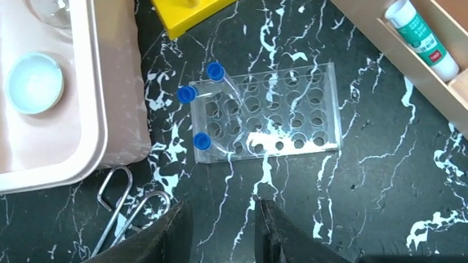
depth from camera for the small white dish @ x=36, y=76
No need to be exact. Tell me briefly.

From where the picture was taken, the small white dish @ x=36, y=76 is about 37 cm away.

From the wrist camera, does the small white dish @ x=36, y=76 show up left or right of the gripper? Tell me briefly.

To bring the tool in line with the small white dish @ x=36, y=76, nudge it left.

